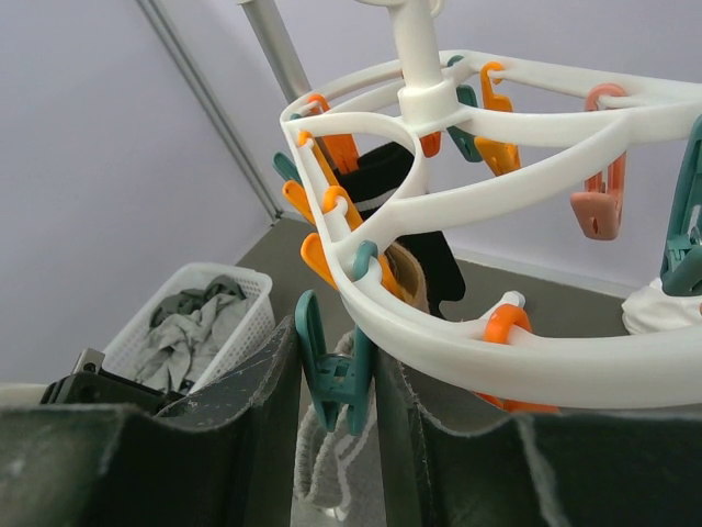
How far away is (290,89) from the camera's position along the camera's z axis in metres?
0.289

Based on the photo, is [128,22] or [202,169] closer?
[128,22]

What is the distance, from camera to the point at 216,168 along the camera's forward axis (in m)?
0.989

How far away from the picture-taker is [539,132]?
0.490 feet

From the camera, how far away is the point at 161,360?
0.723 meters

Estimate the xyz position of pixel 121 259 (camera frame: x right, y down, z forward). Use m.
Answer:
(-0.471, -0.015, 0.877)

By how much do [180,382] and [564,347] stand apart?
692mm

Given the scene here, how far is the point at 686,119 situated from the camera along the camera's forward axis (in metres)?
0.122

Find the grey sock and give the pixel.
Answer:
[324, 461]

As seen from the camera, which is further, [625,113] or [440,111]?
[440,111]

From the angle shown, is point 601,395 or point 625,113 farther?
point 625,113

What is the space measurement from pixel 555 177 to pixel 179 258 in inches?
38.02

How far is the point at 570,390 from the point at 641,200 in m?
0.556

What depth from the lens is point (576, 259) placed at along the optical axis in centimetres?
64.7

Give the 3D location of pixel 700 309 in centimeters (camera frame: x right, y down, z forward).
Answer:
(39.0, 4.7, 47.4)

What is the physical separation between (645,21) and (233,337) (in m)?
0.644

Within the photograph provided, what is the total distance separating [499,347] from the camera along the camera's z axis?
3.02 inches

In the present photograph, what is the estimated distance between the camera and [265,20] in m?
0.263
